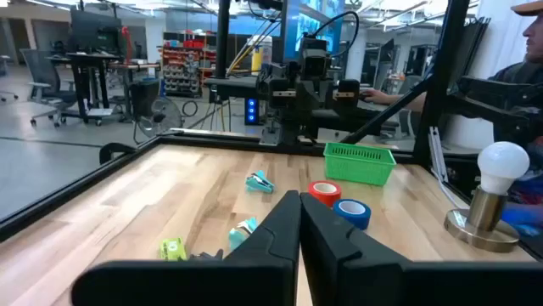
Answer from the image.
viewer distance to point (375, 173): 64.1 centimetres
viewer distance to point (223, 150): 78.1 centimetres
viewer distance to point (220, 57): 114.3 centimetres
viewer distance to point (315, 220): 8.0 centimetres
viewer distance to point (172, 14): 403.9 centimetres
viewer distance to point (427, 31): 368.4 centimetres
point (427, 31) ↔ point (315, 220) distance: 449.0 centimetres
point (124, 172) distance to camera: 59.9 centimetres
